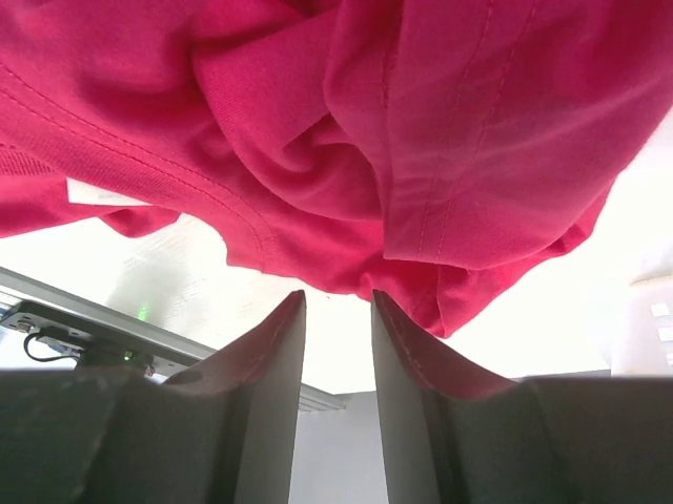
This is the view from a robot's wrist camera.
[INFO] distance camera to the small white neck label near [100, 194] (centimetres): 13
[INFO] pixel [100, 71] camera depth (centimetres): 10
[INFO] pixel [604, 294] camera range (centimetres): 24
[INFO] pixel [223, 372] depth estimate (centimetres): 7
[INFO] additional distance pixel [319, 229] beyond pixel [137, 75] (centimetres): 9
[INFO] dist the small white neck label near [100, 194] to pixel [100, 71] (centimetres): 5
[INFO] camera range to pixel [528, 183] (centimetres): 11
[INFO] point-to-point distance pixel [223, 372]–pixel [528, 183] (centimetres): 9
